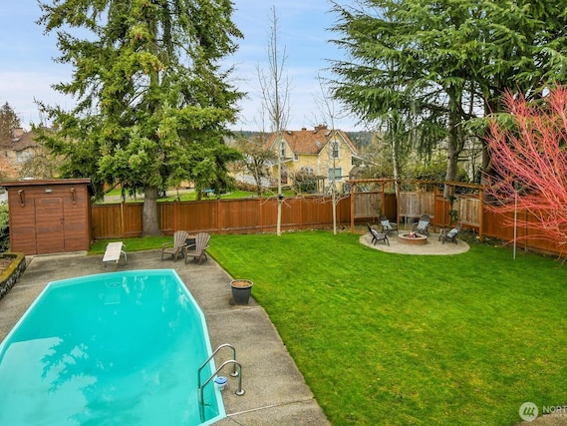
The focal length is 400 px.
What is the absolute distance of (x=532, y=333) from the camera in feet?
25.6

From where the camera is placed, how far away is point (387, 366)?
21.5ft

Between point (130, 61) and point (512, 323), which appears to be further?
point (130, 61)

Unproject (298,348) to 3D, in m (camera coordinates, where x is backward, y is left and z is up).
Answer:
(-7.18, -0.27, -2.44)

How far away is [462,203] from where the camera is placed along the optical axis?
1679 cm

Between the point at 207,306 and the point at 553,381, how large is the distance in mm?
6836

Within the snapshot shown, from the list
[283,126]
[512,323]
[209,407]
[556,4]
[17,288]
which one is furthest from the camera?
[283,126]

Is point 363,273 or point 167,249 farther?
point 167,249

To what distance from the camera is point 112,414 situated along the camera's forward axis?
6037 millimetres

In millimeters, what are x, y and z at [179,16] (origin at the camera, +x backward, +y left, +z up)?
(-16549, 4269, 8098)

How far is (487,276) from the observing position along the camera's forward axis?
38.1 ft

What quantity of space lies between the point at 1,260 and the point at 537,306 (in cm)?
1530

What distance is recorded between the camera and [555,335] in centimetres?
769

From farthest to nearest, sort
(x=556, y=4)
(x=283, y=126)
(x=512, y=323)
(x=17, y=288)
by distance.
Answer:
(x=283, y=126), (x=556, y=4), (x=17, y=288), (x=512, y=323)

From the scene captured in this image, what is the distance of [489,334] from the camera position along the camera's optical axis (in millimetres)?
7758

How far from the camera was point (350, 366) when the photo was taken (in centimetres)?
656

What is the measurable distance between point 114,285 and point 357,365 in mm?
8376

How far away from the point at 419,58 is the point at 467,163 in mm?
12586

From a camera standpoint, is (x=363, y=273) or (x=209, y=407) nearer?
(x=209, y=407)

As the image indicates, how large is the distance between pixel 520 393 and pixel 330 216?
14920mm

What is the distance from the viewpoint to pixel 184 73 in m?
17.1

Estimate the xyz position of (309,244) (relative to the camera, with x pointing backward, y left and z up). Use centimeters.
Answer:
(-1589, -104, -127)

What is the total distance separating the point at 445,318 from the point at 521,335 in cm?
143
